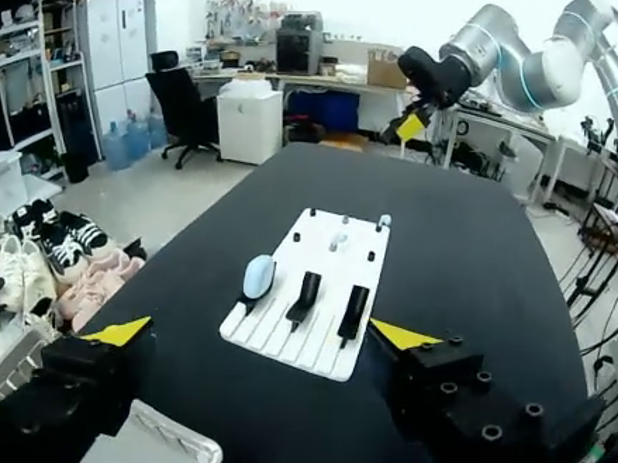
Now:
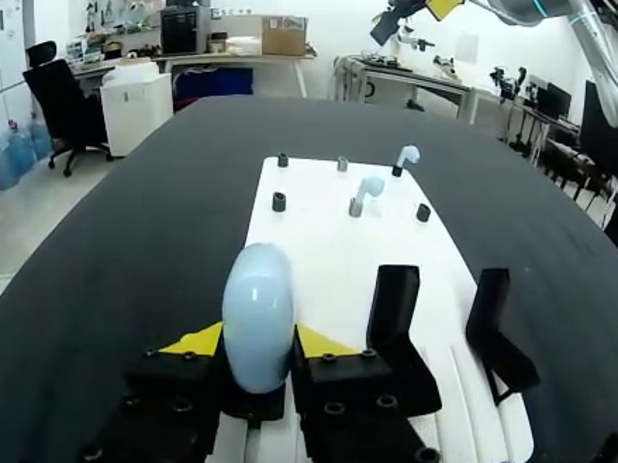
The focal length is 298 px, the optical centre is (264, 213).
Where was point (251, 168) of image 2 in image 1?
[294, 213]
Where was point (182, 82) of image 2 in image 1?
[293, 99]
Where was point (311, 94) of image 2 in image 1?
hidden
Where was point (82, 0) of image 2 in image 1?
[202, 8]
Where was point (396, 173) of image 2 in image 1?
[377, 229]
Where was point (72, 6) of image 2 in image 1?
[192, 12]
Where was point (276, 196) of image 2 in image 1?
[295, 234]
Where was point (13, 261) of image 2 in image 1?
[116, 232]
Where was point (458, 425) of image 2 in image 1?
[315, 344]
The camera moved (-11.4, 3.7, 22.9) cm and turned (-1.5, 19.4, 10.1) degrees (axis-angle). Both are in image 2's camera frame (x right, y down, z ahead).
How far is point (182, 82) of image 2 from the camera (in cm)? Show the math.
Match in image 1: (293, 99)
Lens distortion: too large to triangulate
Depth by eye ~ 248.6 cm
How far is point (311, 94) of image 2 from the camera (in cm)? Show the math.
Match in image 1: hidden, so can't triangulate
Depth by eye ~ 285.1 cm
